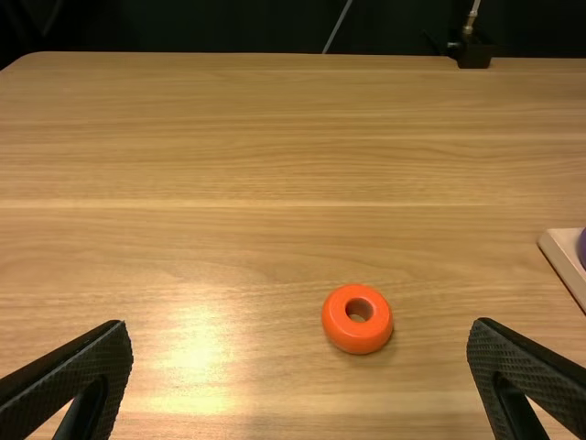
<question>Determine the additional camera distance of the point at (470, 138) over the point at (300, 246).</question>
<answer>116 millimeters</answer>
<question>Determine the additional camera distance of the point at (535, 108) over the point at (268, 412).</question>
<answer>256 millimeters</answer>
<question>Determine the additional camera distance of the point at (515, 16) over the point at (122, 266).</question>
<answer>292 millimeters</answer>
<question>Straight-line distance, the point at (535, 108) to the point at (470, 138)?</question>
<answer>132 millimeters</answer>
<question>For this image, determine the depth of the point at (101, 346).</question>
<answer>72 millimeters</answer>
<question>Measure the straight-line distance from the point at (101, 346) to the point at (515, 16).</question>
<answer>700 millimeters</answer>
